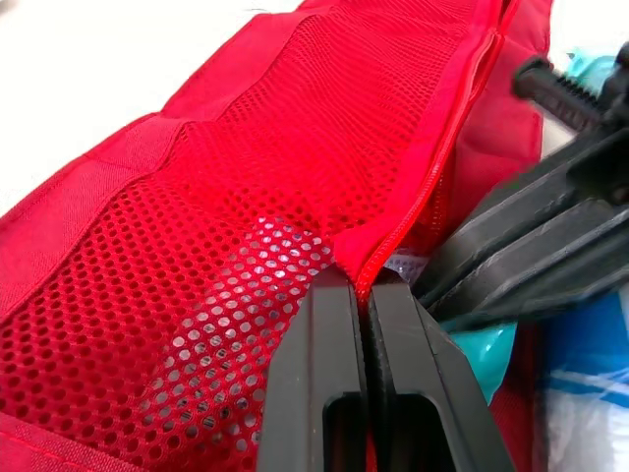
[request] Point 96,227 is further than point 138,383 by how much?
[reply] 0.036 metres.
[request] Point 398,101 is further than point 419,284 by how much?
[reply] 0.044 metres.
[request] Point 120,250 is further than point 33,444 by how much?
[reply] 0.039 metres.
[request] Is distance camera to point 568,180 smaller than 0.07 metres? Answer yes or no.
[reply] No.
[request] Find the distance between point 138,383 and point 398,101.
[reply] 0.125 metres.
